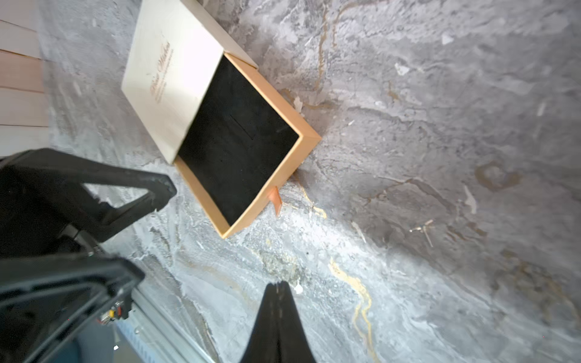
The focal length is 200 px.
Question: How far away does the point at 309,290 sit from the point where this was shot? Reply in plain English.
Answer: From where the picture was taken, the point at 309,290 is about 15.1 centimeters away.

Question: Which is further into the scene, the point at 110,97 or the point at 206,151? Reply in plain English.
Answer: In this photo, of the point at 110,97 and the point at 206,151, the more distant one is the point at 110,97.

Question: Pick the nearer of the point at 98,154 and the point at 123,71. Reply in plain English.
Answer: Comparing the point at 98,154 and the point at 123,71, the smaller distance from the camera belongs to the point at 123,71.

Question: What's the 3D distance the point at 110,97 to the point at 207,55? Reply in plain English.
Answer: The actual distance between the point at 110,97 and the point at 207,55 is close to 23.2 centimeters.

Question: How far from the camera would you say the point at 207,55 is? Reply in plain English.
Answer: Seen from the camera, the point at 207,55 lies at a depth of 12.5 centimeters.

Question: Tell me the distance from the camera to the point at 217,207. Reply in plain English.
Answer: The z-distance from the camera to the point at 217,207 is 15.2 centimeters.

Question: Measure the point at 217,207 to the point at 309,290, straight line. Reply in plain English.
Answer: The distance of the point at 217,207 from the point at 309,290 is about 8.9 centimeters.

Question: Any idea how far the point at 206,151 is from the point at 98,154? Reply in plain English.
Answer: The distance of the point at 206,151 from the point at 98,154 is about 27.3 centimeters.

